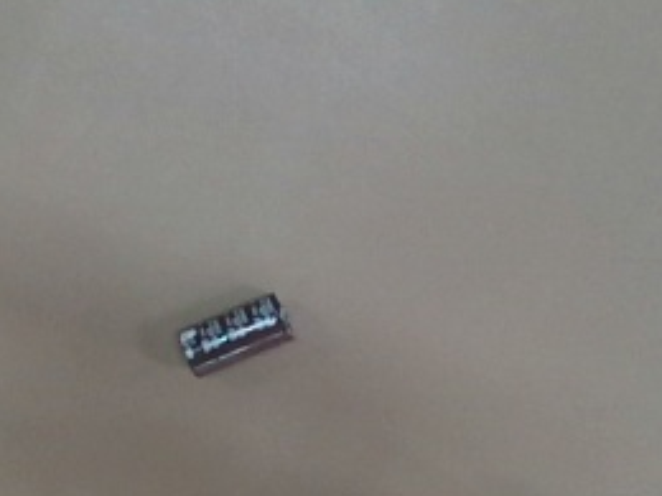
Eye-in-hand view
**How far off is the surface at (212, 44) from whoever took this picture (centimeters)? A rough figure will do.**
56 cm

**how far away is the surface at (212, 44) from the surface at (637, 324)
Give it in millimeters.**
301 mm

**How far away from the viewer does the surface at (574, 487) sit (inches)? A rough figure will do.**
25 in

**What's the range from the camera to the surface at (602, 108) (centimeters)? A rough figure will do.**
59 cm

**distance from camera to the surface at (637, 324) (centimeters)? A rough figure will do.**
61 cm

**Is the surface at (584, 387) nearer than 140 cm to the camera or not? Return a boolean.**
true

